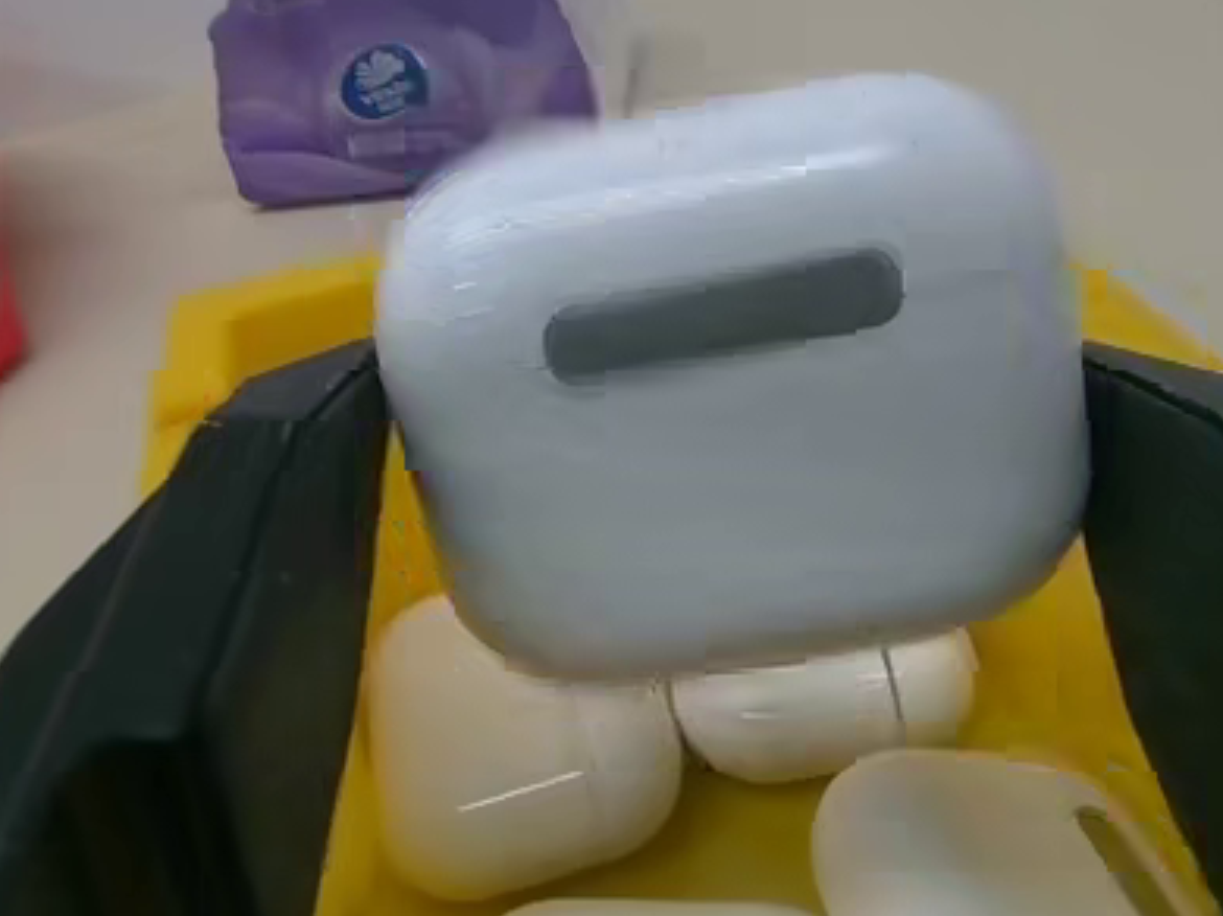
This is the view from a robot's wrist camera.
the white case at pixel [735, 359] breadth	5 centimeters.
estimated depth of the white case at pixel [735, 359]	9 centimeters.
